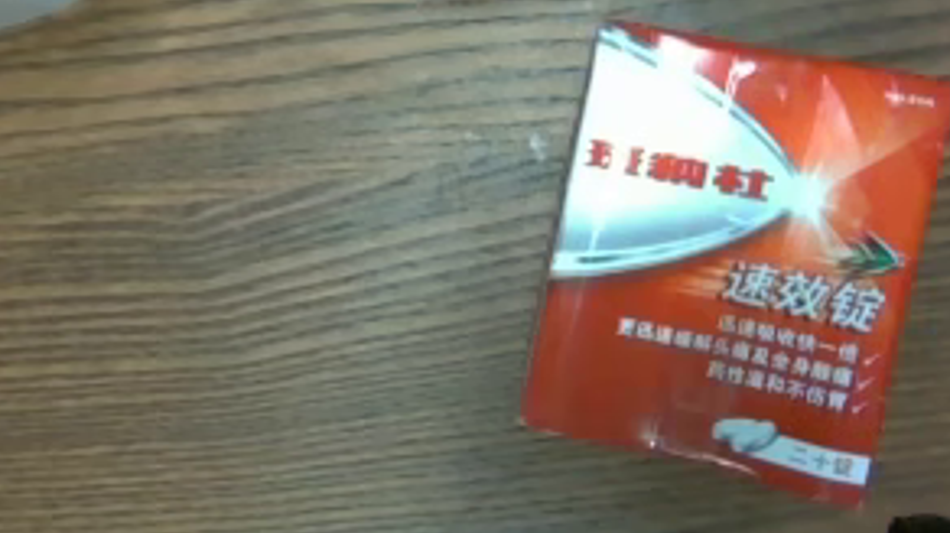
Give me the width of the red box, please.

Looks like 2.6 inches.

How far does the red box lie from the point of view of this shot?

Maybe 8.2 inches.

